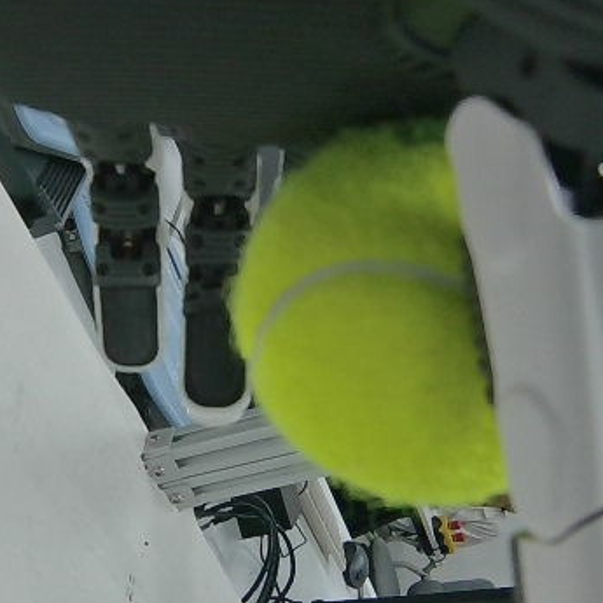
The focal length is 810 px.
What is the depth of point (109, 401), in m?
0.63
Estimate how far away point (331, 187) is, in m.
0.10
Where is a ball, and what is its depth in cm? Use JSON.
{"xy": [360, 315], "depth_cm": 9.7}
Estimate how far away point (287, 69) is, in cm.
8.6
